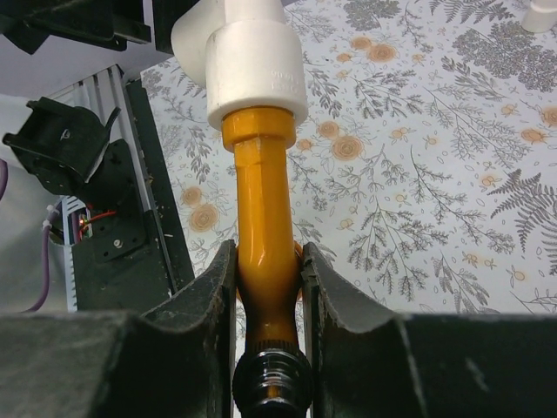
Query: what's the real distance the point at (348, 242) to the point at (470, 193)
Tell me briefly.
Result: About 0.143 metres.
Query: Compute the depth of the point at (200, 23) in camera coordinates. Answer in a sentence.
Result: The camera is 0.140 metres from the point at (200, 23).
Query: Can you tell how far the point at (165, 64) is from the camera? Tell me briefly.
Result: 0.605 metres.
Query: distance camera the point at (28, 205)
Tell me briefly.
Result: Depth: 0.504 metres.
